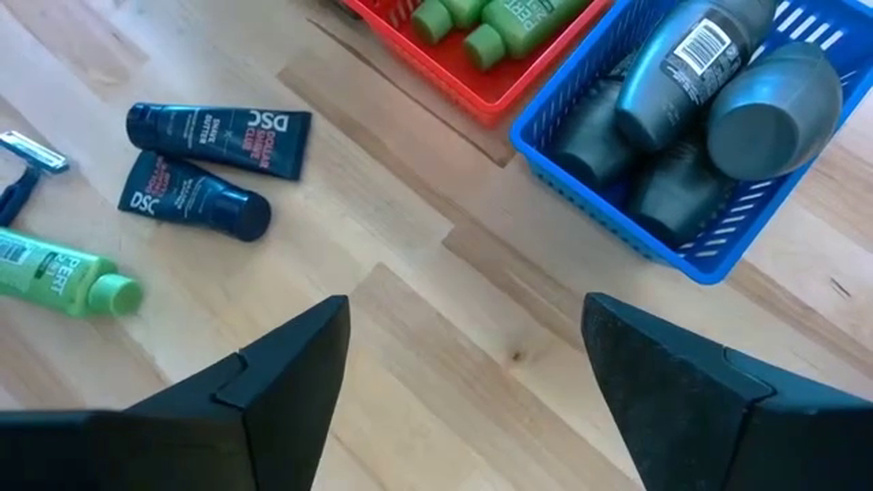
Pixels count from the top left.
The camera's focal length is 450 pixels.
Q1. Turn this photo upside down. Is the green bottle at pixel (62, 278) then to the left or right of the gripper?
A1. right

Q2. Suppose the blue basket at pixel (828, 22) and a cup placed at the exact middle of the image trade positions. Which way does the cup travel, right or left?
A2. right

